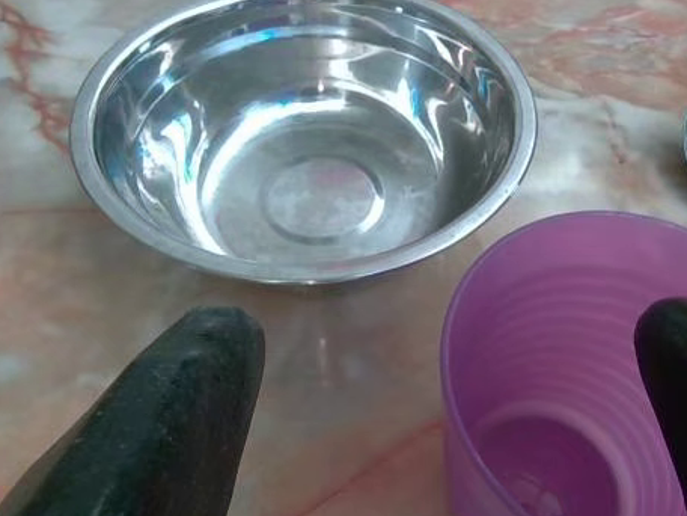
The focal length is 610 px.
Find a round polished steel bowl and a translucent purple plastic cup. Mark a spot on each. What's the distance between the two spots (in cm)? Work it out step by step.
Round polished steel bowl: at (311, 133), depth: about 24.5 cm
Translucent purple plastic cup: at (568, 503), depth: about 18.0 cm
Offset across the image: about 15.4 cm
Depth offset = 24.5 - 18.0 = 6.5 cm
Straight-line distance = sqrt(offset across the image^2 + depth offset^2) = sqrt(15.4^2 + 6.5^2) = 16.7 cm
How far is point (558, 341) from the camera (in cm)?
16.0
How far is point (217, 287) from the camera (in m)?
0.212
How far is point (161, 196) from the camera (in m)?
0.206
